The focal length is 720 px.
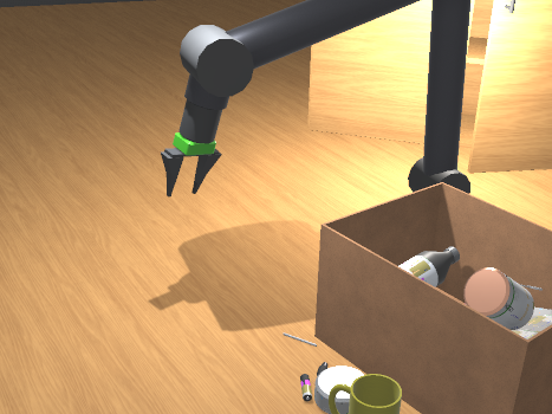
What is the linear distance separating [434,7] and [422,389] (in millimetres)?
687

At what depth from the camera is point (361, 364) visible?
1.17 meters

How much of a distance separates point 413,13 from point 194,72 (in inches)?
40.74

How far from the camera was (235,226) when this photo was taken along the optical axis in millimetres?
1625

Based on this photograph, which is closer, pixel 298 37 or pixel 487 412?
pixel 487 412

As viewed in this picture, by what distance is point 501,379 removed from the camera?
3.041 feet

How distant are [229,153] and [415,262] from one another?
899 mm

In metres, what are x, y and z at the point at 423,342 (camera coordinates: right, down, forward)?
(0.215, 0.197, 1.032)

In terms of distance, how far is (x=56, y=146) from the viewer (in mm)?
2029

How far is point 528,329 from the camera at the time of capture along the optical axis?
1.10 m

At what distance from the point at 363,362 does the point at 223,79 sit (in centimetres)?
50.2

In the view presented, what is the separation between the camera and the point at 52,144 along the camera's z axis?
2.04 meters

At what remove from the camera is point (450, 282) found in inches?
53.77

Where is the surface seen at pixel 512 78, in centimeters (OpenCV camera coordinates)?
(61.4, -33.5, 183.6)

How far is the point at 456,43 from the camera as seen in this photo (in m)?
1.31
